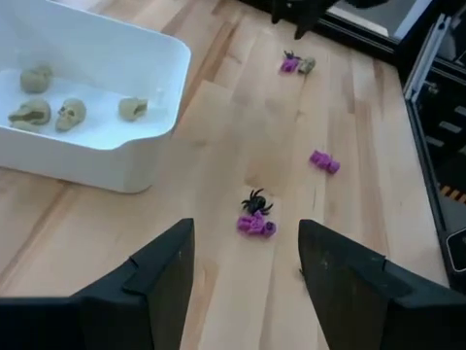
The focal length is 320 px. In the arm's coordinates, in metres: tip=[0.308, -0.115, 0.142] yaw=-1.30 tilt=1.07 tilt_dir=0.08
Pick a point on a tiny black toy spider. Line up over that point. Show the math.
Tiny black toy spider: pixel (253, 203)
Where the gripper would land: (166, 333)
Gap right in the image ≈ 0.069 m
Gap up in the image ≈ 0.117 m
Image right, in the arm's axes = (cos(yaw), sin(yaw)) = (cos(-1.30), sin(-1.30)) = (0.267, -0.964)
Image up, in the arm's axes = (-sin(yaw), cos(yaw)) = (0.964, 0.267)
Move = gap right * image right + gap up * image up = 0.069 * (0.267, -0.964) + 0.117 * (0.964, 0.267) = (0.131, -0.035) m
New position = tip + move = (0.308, -0.115) + (0.131, -0.035) = (0.439, -0.150) m
Distance to move = sqrt(0.131^2 + (-0.035)^2) = 0.136 m
Lined up before moving (within 0.02 m)? 0.136 >= 0.02, so no
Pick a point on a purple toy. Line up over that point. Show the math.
Purple toy: pixel (290, 61)
Where the gripper would land: (166, 333)
Gap right in the image ≈ 0.149 m
Gap up in the image ≈ 0.394 m
Image right, in the arm's axes = (cos(yaw), sin(yaw)) = (cos(-1.30), sin(-1.30)) = (0.267, -0.964)
Image up, in the arm's axes = (-sin(yaw), cos(yaw)) = (0.964, 0.267)
Move = gap right * image right + gap up * image up = 0.149 * (0.267, -0.964) + 0.394 * (0.964, 0.267) = (0.420, -0.038) m
New position = tip + move = (0.308, -0.115) + (0.420, -0.038) = (0.728, -0.153) m
Distance to move = sqrt(0.420^2 + (-0.038)^2) = 0.422 m
Lined up before moving (within 0.02 m)? 0.422 >= 0.02, so no
